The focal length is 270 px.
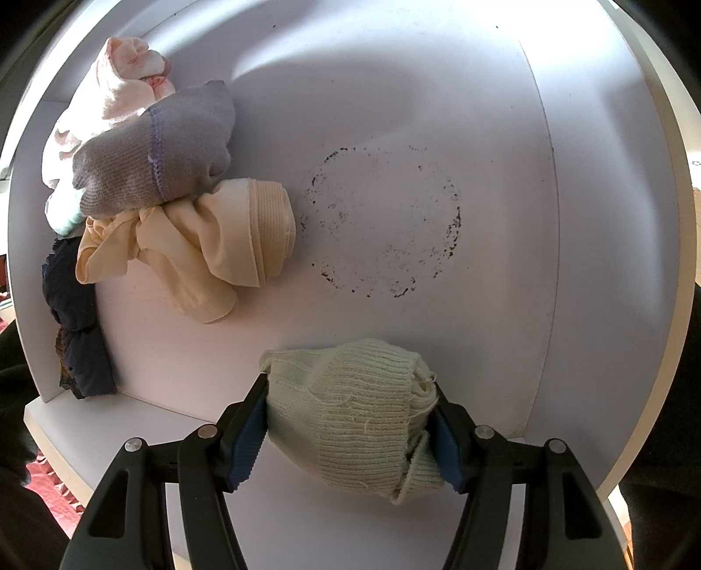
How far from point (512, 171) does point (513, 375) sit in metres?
0.11

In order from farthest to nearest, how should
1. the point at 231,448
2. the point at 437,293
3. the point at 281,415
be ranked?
the point at 437,293
the point at 281,415
the point at 231,448

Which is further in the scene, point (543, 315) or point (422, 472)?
point (543, 315)

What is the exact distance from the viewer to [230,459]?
61mm

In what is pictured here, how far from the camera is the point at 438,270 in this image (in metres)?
0.12

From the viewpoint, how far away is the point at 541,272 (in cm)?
11.4

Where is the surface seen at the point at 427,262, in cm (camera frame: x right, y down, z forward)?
(3.7, -1.7, 12.2)

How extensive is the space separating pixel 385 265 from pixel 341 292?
0.081 ft

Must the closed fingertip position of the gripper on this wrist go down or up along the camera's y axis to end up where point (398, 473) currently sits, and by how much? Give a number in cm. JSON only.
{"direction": "down", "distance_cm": 2.2}

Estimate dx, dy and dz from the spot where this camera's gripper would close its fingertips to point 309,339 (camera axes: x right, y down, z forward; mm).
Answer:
(-20, -16, 8)

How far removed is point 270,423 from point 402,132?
0.14 m

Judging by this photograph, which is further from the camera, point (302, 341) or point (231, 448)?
point (302, 341)

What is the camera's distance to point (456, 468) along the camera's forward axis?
6.2 cm

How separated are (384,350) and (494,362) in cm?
7.5

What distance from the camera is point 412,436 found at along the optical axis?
8.4cm

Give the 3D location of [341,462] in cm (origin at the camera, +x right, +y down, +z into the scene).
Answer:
(-0.2, 5.4, 7.9)

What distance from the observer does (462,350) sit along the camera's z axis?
128 millimetres

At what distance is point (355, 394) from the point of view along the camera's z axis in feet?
0.27

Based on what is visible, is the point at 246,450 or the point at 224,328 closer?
the point at 246,450

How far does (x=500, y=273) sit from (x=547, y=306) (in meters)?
0.04

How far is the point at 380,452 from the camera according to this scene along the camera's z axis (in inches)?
3.06

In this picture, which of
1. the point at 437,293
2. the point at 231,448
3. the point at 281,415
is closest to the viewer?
the point at 231,448

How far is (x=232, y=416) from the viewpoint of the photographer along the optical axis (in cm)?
8.0

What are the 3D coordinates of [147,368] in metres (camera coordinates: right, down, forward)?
(-0.154, 0.053, 0.162)

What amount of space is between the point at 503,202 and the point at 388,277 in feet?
0.23

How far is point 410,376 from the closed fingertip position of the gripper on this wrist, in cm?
4.9

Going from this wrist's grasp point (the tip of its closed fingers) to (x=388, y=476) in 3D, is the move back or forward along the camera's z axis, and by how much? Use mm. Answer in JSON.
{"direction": "back", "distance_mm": 52}
